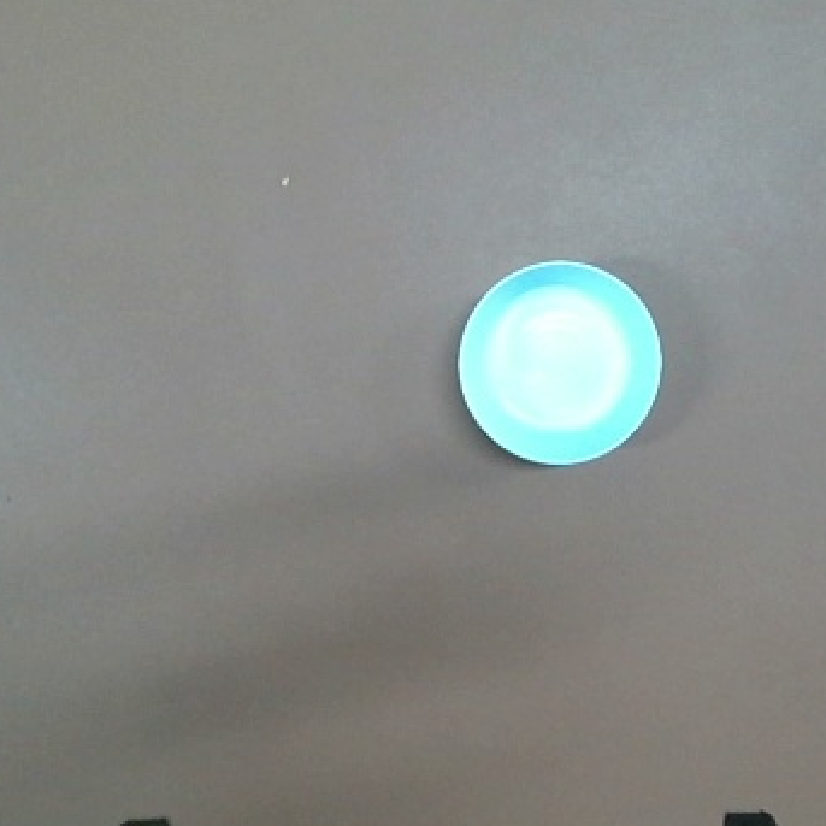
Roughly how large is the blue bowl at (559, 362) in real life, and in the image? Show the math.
Physical size ~ 12.6 cm
Edge pixels: (561, 261), (561, 465)
Size in the image = 465 - 261 = 204 px
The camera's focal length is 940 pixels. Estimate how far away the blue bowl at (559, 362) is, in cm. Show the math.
Distance from the camera = focal length * physical size / size in the image = 940 * 12.6 / 204 = 58.1 cm
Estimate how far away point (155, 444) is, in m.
0.611
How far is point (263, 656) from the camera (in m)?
0.638
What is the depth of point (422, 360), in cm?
59.9
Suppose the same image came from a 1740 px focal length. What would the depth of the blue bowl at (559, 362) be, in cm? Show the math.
Distance from the camera = focal length * physical size / size in the image = 1740 * 12.6 / 204 = 107.5 cm
